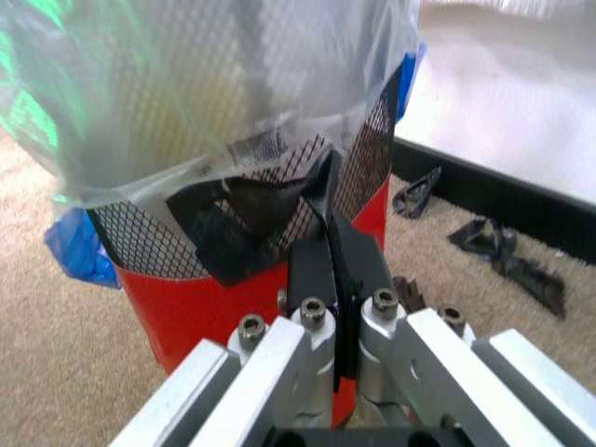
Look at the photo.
Q1. For this image, determine the depth of the spot at pixel (x=433, y=329).
1. 7 centimetres
2. 12 centimetres
A1. 1

Q2. How much further from the camera does the spot at pixel (x=55, y=349) appear to be than the spot at pixel (x=491, y=315)?
1. 5 centimetres
2. 2 centimetres
3. 9 centimetres
4. 3 centimetres
A2. 1

Q3. What's the camera's distance to the spot at pixel (x=35, y=381)?
1. 33 centimetres
2. 16 centimetres
A3. 1

Q4. the spot at pixel (x=207, y=224) or the spot at pixel (x=566, y=195) nearer to camera
1. the spot at pixel (x=207, y=224)
2. the spot at pixel (x=566, y=195)
A4. 1

Q5. How much distance separates the camera from the spot at pixel (x=238, y=235)?
1. 8 centimetres
2. 13 centimetres
A5. 2

Q6. distance the spot at pixel (x=238, y=235) and the spot at pixel (x=433, y=329)
1. 9 centimetres
2. 17 centimetres
3. 4 centimetres
4. 35 centimetres
A6. 1

Q7. Distance from the spot at pixel (x=55, y=349) to the spot at pixel (x=491, y=315)?
1. 14 centimetres
2. 26 centimetres
3. 48 centimetres
4. 89 centimetres
A7. 3

